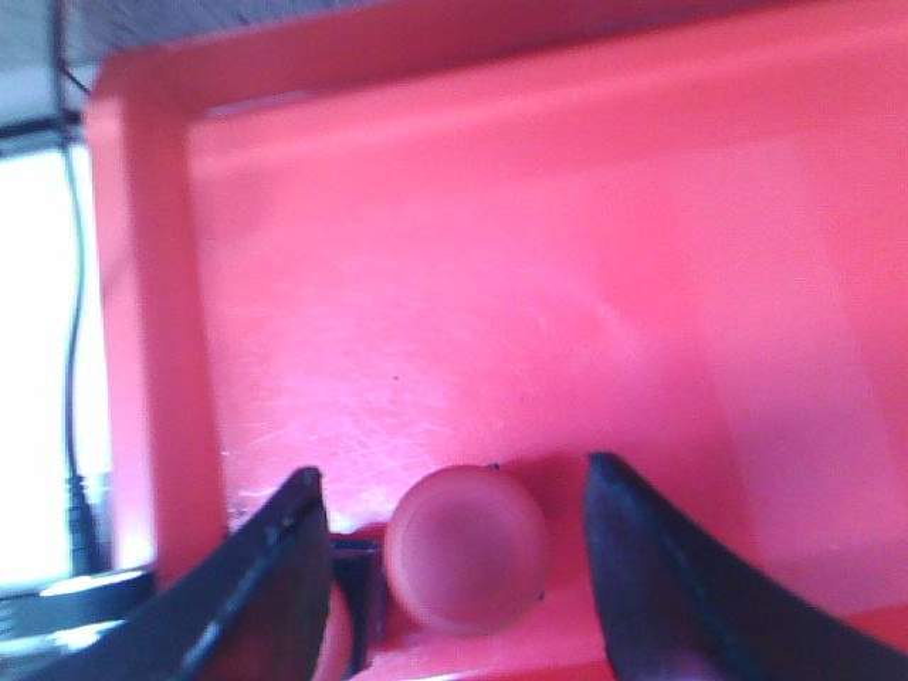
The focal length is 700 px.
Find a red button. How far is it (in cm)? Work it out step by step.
Location: (468, 546)
Endpoints: (465, 466), (465, 636)
Size in pixels = 636 − 466 = 170 px
Real size ≈ 3.7 cm
Distance from the camera = focal length × real size / size in pixels = 700 × 3.7 / 170 = 15.2 cm
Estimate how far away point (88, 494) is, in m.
0.242
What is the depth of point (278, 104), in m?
0.270
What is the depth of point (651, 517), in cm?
9.1
